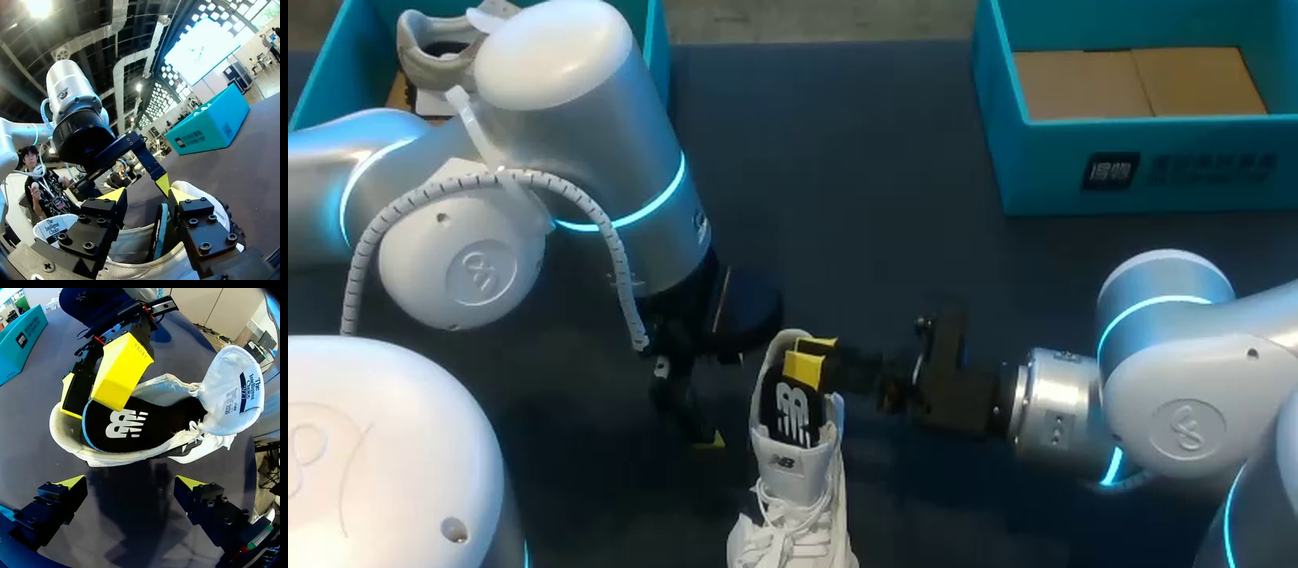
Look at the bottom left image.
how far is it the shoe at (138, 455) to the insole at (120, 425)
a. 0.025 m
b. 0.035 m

b

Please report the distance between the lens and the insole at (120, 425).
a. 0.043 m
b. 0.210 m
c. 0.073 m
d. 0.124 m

d

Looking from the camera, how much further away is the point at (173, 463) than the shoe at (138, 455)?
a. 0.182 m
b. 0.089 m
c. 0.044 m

b

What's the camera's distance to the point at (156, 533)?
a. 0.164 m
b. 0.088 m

a

